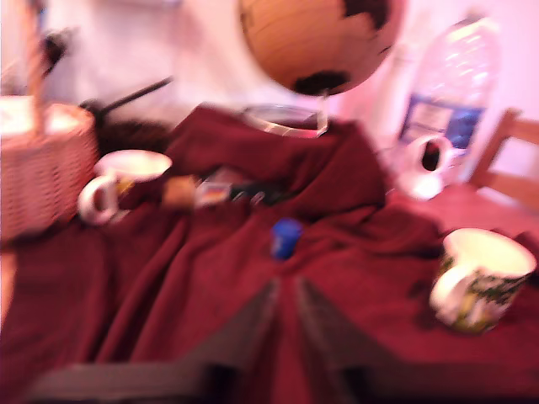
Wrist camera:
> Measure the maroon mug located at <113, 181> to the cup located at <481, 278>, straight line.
About 40.8cm.
